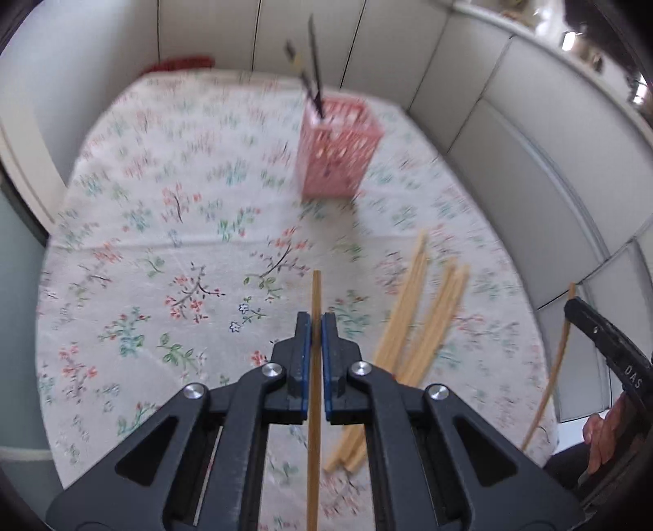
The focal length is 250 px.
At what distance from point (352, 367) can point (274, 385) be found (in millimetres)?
26

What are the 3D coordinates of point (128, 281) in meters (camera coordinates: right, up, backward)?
(-0.177, -0.023, -0.190)

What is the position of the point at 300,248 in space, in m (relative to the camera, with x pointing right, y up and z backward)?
(-0.015, 0.009, -0.249)

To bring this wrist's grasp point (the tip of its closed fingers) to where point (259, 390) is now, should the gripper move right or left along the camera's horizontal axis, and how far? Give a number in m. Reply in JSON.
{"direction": "left", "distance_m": 0.017}

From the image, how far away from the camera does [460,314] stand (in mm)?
241

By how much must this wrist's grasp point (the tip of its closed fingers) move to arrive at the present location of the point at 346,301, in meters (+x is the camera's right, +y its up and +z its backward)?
(0.029, -0.005, -0.097)

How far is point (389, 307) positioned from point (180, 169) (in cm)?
29.6

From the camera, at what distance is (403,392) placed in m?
0.069

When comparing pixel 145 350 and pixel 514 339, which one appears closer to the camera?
pixel 145 350

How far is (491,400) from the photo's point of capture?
0.617 feet

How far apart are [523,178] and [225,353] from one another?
90.5cm

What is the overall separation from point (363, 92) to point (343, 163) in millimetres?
1012

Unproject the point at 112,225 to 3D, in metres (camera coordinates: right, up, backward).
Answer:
(-0.230, 0.037, -0.214)

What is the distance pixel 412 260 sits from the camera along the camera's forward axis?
26.8 centimetres

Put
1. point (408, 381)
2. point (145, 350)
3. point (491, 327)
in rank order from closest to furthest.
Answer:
1. point (145, 350)
2. point (408, 381)
3. point (491, 327)

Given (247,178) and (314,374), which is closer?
(314,374)

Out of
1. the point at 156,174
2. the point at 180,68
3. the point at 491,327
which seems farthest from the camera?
the point at 180,68

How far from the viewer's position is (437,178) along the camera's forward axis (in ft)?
1.219

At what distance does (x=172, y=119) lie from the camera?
32.4cm

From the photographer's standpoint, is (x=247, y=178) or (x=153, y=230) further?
(x=247, y=178)

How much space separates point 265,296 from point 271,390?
147 mm

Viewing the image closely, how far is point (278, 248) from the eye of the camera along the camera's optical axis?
9.62 inches

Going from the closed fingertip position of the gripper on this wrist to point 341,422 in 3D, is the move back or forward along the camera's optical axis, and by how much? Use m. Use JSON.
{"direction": "back", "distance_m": 0.063}

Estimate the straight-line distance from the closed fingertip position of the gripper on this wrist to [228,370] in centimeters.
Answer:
9.6

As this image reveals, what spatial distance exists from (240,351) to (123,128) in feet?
1.294

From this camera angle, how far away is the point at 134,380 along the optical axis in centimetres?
14.7

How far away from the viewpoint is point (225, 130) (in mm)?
331
